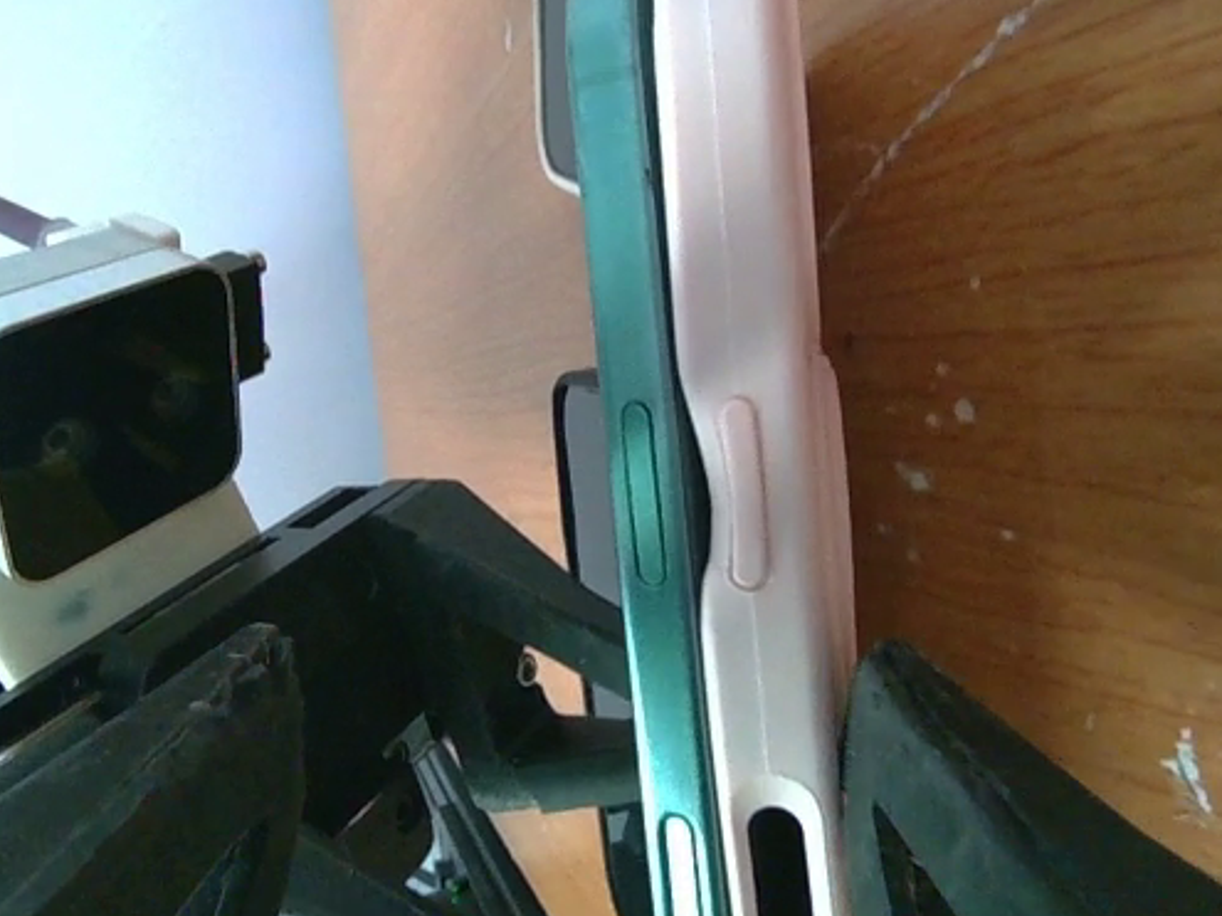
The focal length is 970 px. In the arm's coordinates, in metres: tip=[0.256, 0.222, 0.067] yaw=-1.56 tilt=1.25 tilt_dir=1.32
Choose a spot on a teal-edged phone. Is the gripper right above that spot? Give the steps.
Teal-edged phone: pixel (655, 467)
Spot straight below the gripper: (648, 656)
Error right in the picture ≈ 0.001 m
Error up in the picture ≈ 0.021 m
Picture right, in the arm's axes = (cos(yaw), sin(yaw)) = (cos(-1.56), sin(-1.56)) = (0.011, -1.000)
Picture up, in the arm's axes = (-sin(yaw), cos(yaw)) = (1.000, 0.011)
Move = error right × picture right + error up × picture up = 0.001 × (0.011, -1.000) + 0.021 × (1.000, 0.011) = (0.021, -0.001) m
New position = tip + move = (0.256, 0.222) + (0.021, -0.001) = (0.277, 0.221) m
Length of the move = √(0.021² + (-0.001)²) = 0.021 m
Lined up (within 0.02 m)? 0.021 ≥ 0.02, so no
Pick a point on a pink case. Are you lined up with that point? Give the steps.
Pink case: pixel (759, 388)
Spot straight below the gripper: (648, 656)
Error right in the picture ≈ 0.007 m
Error up in the picture ≈ 0.029 m
Picture right, in the arm's axes = (cos(yaw), sin(yaw)) = (cos(-1.56), sin(-1.56)) = (0.011, -1.000)
Picture up, in the arm's axes = (-sin(yaw), cos(yaw)) = (1.000, 0.011)
Move = error right × picture right + error up × picture up = 0.007 × (0.011, -1.000) + 0.029 × (1.000, 0.011) = (0.029, -0.007) m
New position = tip + move = (0.256, 0.222) + (0.029, -0.007) = (0.285, 0.215) m
Length of the move = √(0.029² + (-0.007)²) = 0.030 m
Lined up (within 0.02 m)? 0.030 ≥ 0.02, so no
